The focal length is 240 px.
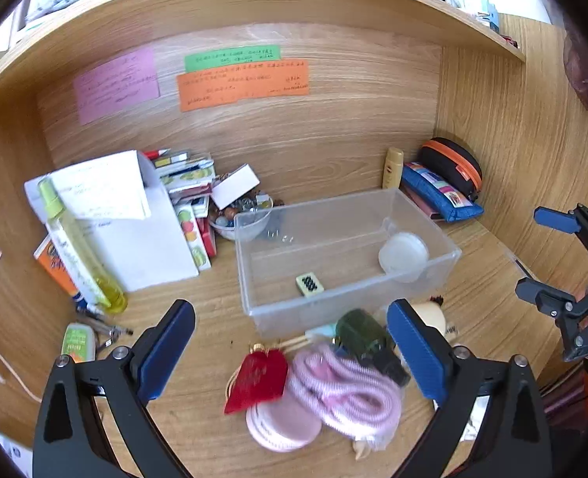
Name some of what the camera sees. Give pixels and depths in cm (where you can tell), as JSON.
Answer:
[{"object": "yellow spray bottle", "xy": [80, 248]}, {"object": "dark green bottle", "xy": [364, 334], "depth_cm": 20.5}, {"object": "red tag", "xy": [258, 379], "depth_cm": 17.2}, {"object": "pink round tin", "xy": [280, 424], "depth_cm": 14.3}, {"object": "pink coiled cord", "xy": [343, 393]}, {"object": "green mahjong tile", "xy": [309, 283], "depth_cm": 29.8}]

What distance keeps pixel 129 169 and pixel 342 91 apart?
35.9 cm

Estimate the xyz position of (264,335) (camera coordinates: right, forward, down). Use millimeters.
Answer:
(-32, 247, 105)

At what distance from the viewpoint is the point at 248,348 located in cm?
25.0

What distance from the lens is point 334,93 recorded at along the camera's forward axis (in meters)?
0.362

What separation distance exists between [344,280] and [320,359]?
0.461 feet

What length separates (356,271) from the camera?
0.333 meters

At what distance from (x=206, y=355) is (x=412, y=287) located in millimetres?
256

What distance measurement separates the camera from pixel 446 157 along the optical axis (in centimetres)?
38.6

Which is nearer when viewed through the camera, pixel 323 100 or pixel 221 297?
pixel 221 297

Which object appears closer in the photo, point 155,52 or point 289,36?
point 155,52

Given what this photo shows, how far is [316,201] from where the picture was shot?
13.35 inches

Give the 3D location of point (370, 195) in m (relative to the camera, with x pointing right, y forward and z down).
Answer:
(0.118, 0.354, -0.067)

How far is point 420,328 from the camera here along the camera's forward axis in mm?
81

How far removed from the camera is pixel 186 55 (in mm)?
248

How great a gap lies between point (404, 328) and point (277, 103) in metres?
0.370

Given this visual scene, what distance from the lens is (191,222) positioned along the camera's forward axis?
29.9cm

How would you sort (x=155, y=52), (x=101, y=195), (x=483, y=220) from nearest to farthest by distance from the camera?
(x=101, y=195), (x=155, y=52), (x=483, y=220)
